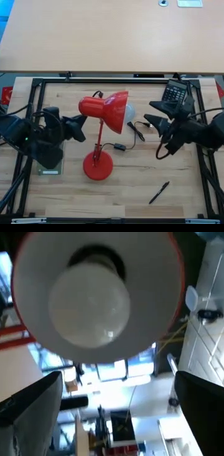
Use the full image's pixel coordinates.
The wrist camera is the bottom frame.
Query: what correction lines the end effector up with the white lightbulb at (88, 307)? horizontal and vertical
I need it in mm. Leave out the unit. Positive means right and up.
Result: (-18, +34)
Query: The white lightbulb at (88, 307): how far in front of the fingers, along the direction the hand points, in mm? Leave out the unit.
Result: 25
